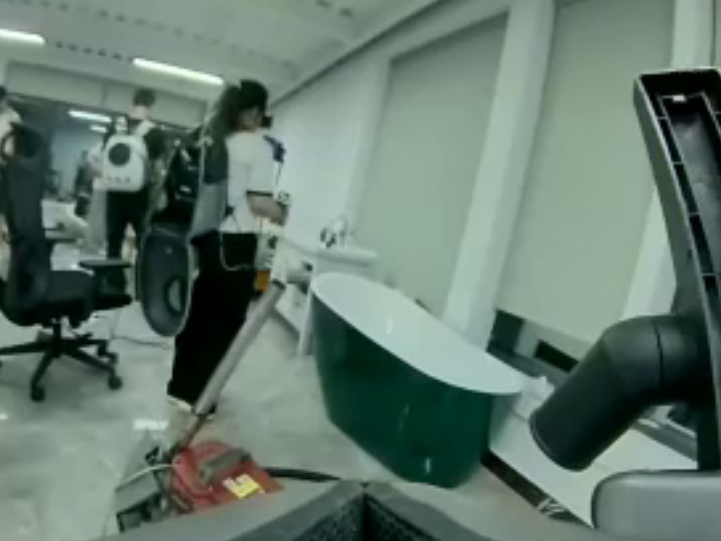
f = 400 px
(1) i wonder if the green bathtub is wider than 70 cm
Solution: yep
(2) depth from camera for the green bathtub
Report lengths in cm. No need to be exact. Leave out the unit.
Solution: 152
